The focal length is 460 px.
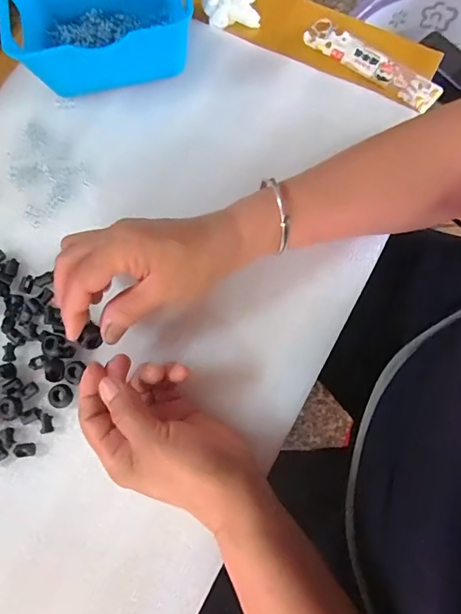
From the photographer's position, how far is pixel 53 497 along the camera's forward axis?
13.25 inches

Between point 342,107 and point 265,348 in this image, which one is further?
point 342,107

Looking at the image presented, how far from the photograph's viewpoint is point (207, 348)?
1.159 ft

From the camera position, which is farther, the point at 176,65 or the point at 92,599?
the point at 176,65

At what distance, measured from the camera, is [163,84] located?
0.41 m

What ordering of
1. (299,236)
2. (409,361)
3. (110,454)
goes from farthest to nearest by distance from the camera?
(409,361) → (299,236) → (110,454)

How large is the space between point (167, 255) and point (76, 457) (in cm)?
16.9

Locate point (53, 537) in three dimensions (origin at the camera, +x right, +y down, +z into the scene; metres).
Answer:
(-0.125, 0.163, 0.327)

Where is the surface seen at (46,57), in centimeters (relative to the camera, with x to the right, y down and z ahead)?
(-14.5, -19.7, 36.1)

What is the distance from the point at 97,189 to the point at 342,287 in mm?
223

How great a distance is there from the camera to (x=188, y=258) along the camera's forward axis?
0.31 metres

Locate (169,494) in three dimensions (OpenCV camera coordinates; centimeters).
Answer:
(-3.7, 11.5, 28.3)

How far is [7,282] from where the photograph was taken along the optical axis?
374 millimetres

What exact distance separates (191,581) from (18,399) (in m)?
0.18

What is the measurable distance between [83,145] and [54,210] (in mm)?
65

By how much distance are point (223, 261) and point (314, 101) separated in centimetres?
19.1

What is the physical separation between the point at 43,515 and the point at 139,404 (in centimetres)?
12.0

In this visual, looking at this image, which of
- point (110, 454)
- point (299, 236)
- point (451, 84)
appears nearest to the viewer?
point (110, 454)

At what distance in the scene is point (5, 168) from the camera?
1.309 feet

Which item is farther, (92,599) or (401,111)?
(401,111)

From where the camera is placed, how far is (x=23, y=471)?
34.0 centimetres

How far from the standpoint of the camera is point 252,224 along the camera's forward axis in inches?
12.77

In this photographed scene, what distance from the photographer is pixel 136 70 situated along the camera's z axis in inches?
15.45
